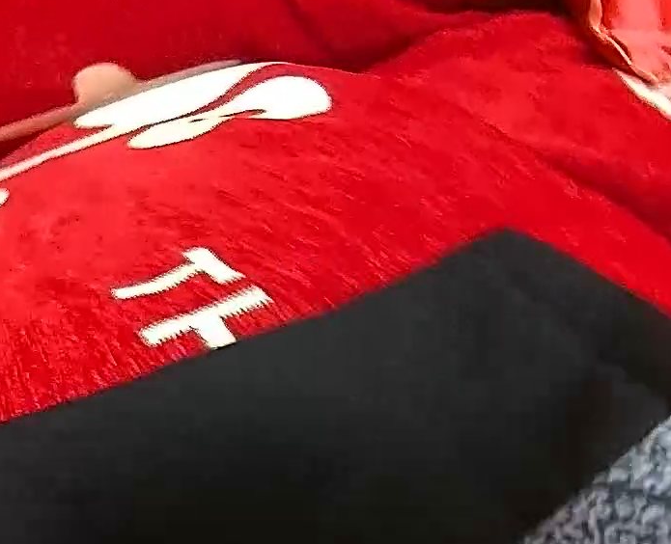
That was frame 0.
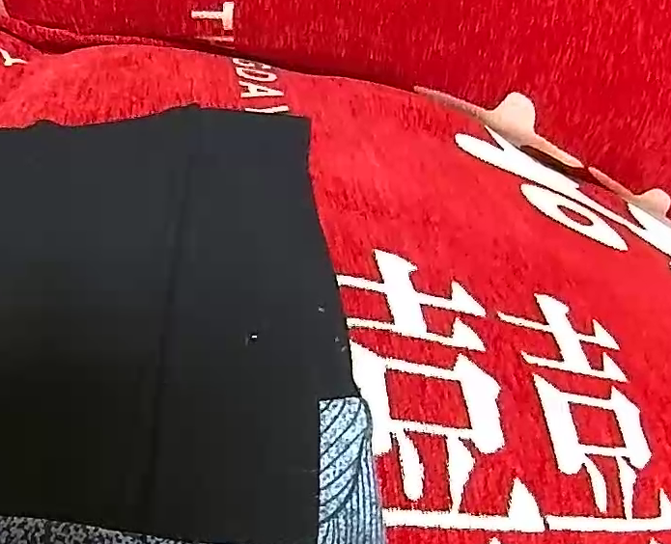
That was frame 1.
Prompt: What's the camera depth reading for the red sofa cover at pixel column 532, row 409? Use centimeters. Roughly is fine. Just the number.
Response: 27

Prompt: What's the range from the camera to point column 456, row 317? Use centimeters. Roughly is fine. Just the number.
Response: 29

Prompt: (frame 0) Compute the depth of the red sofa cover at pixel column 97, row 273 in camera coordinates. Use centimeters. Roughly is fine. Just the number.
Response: 22

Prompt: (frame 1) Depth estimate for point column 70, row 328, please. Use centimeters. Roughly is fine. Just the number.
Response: 14

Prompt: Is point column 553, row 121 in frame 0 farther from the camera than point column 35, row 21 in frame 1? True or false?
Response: false

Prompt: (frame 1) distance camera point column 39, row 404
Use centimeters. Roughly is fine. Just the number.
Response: 13

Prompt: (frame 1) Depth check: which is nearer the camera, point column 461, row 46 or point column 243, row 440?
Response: point column 243, row 440

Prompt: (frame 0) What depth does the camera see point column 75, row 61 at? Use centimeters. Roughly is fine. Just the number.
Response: 37

